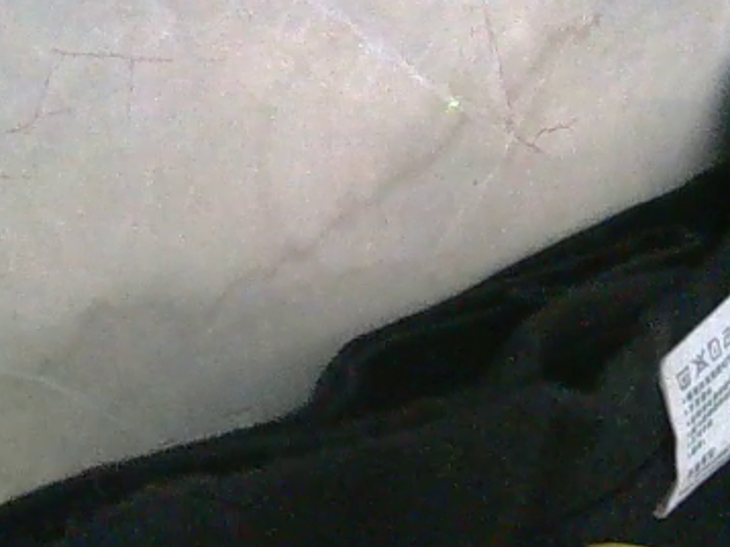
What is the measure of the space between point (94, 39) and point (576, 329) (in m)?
0.07

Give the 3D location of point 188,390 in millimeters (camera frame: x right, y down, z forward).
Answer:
(-21, 14, 96)

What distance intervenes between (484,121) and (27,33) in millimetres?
66

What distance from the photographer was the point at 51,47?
8.3 centimetres

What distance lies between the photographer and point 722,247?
0.13 metres

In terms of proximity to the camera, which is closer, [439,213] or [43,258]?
[43,258]

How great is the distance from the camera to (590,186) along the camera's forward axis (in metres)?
0.14

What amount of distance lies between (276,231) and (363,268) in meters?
0.01

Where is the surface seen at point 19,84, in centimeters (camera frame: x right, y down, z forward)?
(-3.6, -1.9, 8.1)

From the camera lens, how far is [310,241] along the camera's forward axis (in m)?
0.10

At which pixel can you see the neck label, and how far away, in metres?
[710,392], 0.118 metres

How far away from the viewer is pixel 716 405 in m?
0.12

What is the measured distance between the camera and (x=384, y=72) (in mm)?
109

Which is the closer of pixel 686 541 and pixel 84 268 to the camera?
pixel 84 268

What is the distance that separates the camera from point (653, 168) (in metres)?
0.15

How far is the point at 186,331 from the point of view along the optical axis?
95mm

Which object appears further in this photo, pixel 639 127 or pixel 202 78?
pixel 639 127

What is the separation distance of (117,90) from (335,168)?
3.1 cm
